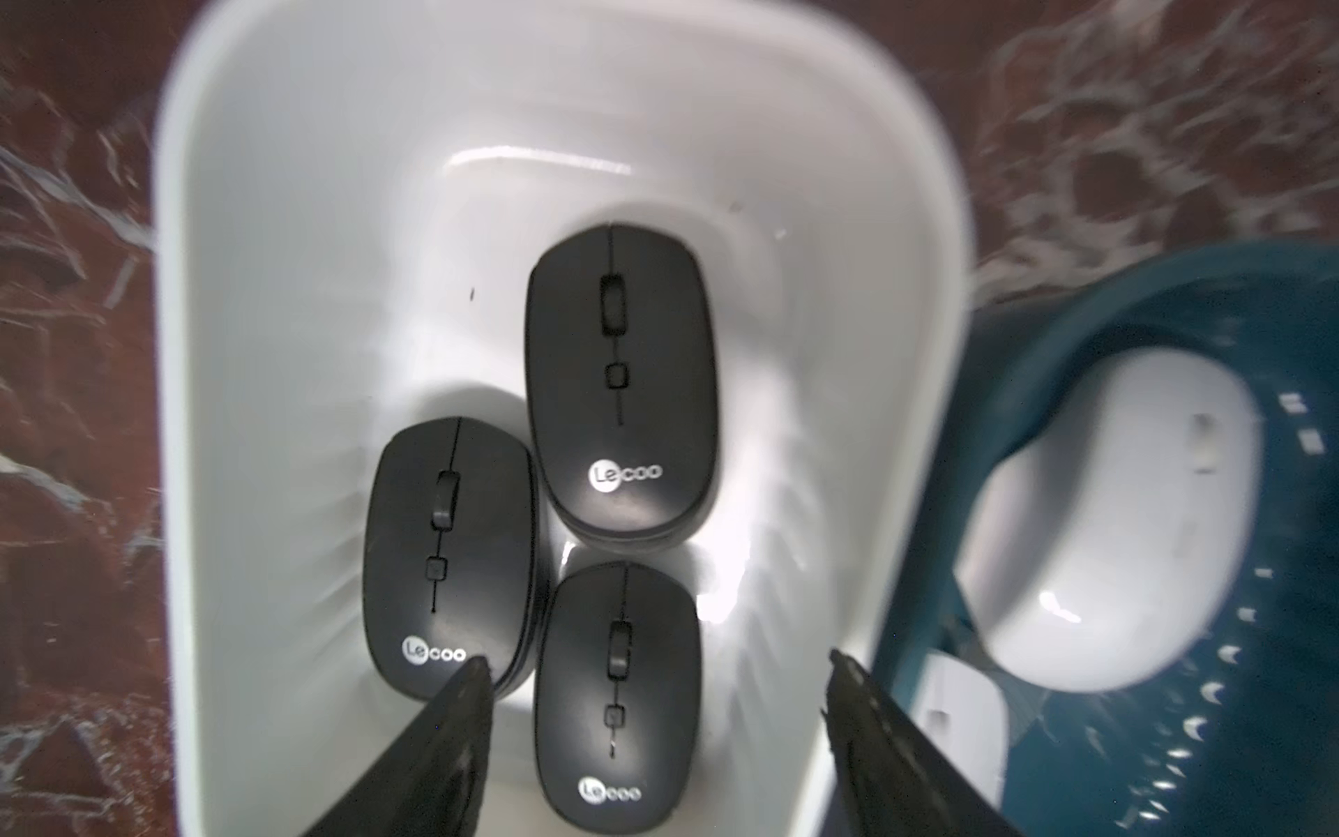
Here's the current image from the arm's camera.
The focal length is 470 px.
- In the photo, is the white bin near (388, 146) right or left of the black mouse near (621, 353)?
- Left
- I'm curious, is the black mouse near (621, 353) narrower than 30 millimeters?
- No
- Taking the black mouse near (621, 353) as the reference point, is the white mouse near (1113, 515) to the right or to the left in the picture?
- Right
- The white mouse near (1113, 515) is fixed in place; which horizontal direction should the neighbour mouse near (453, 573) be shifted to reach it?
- Right
